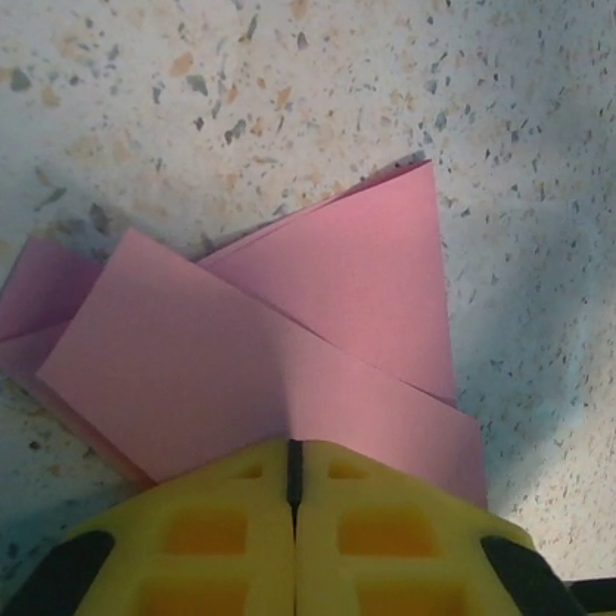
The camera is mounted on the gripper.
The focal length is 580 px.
fingertip-to-paper at [305, 332] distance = 1 inch
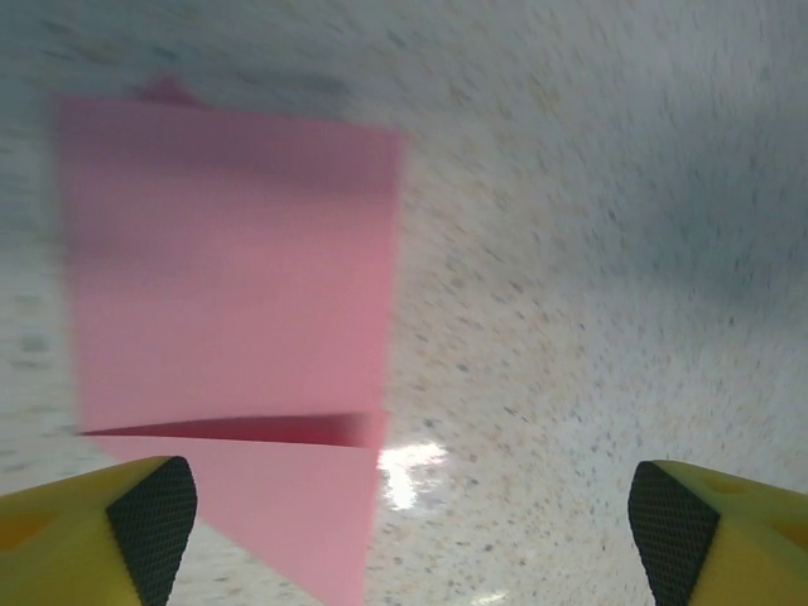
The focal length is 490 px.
fingertip-to-paper at [231, 246] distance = 4 inches
